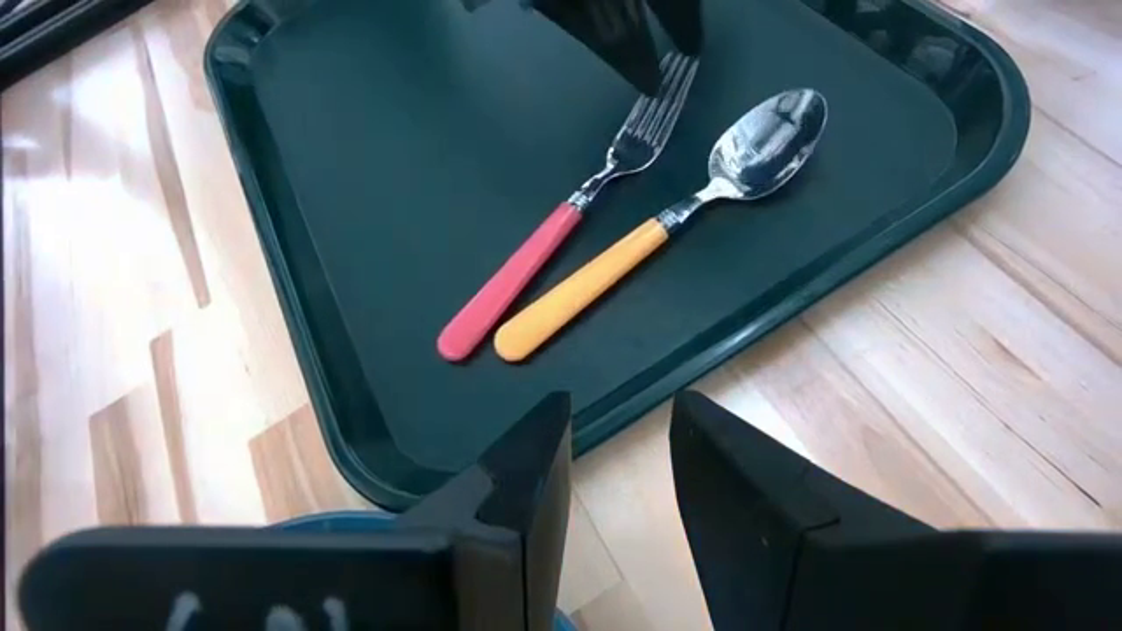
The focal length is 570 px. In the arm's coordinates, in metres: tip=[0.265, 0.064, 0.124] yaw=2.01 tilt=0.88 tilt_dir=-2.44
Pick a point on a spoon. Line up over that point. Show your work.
Spoon: pixel (693, 202)
Going straight down, the gripper lands at: (695, 515)
Offset right in the picture ≈ 0.014 m
Offset up in the picture ≈ 0.142 m
Picture right, in the arm's axes = (cos(yaw), sin(yaw)) = (cos(2.01), sin(2.01)) = (-0.425, 0.905)
Picture up, in the arm's axes = (-sin(yaw), cos(yaw)) = (-0.905, -0.425)
Move = offset right × picture right + offset up × picture up = 0.014 × (-0.425, 0.905) + 0.142 × (-0.905, -0.425) = (-0.134, -0.048) m
Goal = tip + move = (0.265, 0.064) + (-0.134, -0.048) = (0.131, 0.016) m
Length of the move = √((-0.134)² + (-0.048)²) = 0.142 m
Lined up before moving (within 0.02 m)? 0.142 ≥ 0.02, so no
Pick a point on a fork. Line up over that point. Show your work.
Fork: pixel (561, 230)
Going straight down, the gripper lands at: (695, 515)
Offset right in the picture ≈ -0.052 m
Offset up in the picture ≈ 0.137 m
Picture right, in the arm's axes = (cos(yaw), sin(yaw)) = (cos(2.01), sin(2.01)) = (-0.425, 0.905)
Picture up, in the arm's axes = (-sin(yaw), cos(yaw)) = (-0.905, -0.425)
Move = offset right × picture right + offset up × picture up = -0.052 × (-0.425, 0.905) + 0.137 × (-0.905, -0.425) = (-0.102, -0.105) m
Goal = tip + move = (0.265, 0.064) + (-0.102, -0.105) = (0.163, -0.041) m
Length of the move = √((-0.102)² + (-0.105)²) = 0.146 m
Lined up before moving (within 0.02 m)? 0.146 ≥ 0.02, so no
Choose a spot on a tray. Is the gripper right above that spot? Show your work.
Tray: pixel (353, 211)
Going straight down, the gripper lands at: (695, 515)
Offset right in the picture ≈ -0.182 m
Offset up in the picture ≈ 0.177 m
Picture right, in the arm's axes = (cos(yaw), sin(yaw)) = (cos(2.01), sin(2.01)) = (-0.425, 0.905)
Picture up, in the arm's axes = (-sin(yaw), cos(yaw)) = (-0.905, -0.425)
Move = offset right × picture right + offset up × picture up = -0.182 × (-0.425, 0.905) + 0.177 × (-0.905, -0.425) = (-0.083, -0.240) m
Goal = tip + move = (0.265, 0.064) + (-0.083, -0.240) = (0.182, -0.176) m
Length of the move = √((-0.083)² + (-0.240)²) = 0.254 m
Lined up (within 0.02 m)? 0.254 ≥ 0.02, so no
